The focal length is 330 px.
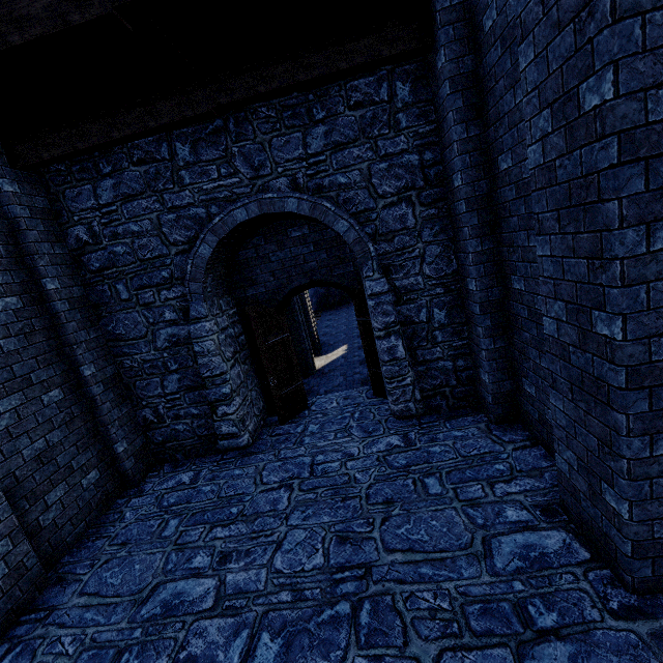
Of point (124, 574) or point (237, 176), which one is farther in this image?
point (237, 176)

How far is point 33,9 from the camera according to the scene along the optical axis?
2785mm

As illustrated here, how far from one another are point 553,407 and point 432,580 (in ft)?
6.88

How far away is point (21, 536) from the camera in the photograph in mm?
4156

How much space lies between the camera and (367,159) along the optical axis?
5.18 meters

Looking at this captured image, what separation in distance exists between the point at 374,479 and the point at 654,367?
3576mm

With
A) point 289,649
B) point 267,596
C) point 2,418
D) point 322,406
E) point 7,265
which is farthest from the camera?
point 322,406

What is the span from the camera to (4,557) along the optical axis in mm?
3943

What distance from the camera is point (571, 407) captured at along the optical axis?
3033mm

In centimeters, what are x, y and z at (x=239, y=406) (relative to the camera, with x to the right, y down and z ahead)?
(-175, 143, 632)

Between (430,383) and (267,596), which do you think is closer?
(267,596)

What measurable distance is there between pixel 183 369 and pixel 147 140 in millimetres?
3872

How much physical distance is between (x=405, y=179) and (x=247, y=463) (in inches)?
219

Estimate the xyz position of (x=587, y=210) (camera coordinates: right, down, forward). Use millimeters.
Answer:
(1781, -838, 2303)

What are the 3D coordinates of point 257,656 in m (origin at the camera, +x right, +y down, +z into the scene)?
(-0.67, 2.92, 2.98)

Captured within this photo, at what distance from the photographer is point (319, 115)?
5.07 metres

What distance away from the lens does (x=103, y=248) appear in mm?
5738

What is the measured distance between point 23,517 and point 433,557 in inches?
206

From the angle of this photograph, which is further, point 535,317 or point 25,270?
point 25,270

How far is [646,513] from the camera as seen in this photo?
8.39 ft

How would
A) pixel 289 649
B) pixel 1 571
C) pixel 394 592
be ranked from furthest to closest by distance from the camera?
pixel 1 571, pixel 394 592, pixel 289 649

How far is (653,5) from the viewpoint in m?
1.80

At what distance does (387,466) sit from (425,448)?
699mm
